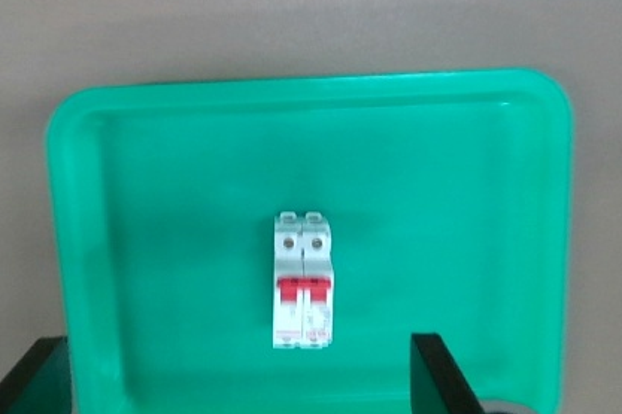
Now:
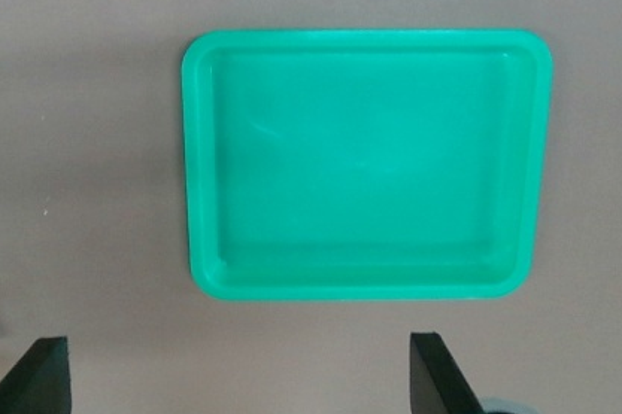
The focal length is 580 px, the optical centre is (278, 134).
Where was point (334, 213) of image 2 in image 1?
hidden
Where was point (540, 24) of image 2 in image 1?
[550, 60]
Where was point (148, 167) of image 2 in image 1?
[19, 274]
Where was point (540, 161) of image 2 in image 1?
[563, 252]
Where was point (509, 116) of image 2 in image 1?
[515, 189]
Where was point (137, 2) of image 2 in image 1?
out of view
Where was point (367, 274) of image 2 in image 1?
out of view
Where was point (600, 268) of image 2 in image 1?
out of view
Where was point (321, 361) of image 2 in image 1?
out of view
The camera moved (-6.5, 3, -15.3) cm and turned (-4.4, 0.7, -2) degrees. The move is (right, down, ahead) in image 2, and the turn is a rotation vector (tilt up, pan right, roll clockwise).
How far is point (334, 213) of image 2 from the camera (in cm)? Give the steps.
Same point in image 1: hidden, so can't triangulate
Estimated depth ≈ 57.7 cm
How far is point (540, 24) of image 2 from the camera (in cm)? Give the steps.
Same point in image 1: (550, 60)
Lens distortion: small
With the camera's turn undone = (550, 60) rotated by (4.4, -0.7, 2) degrees = (548, 24)
Shift in x = 548 - 540 = 8 px, too small to triangulate
Estimated depth ≈ 53.0 cm
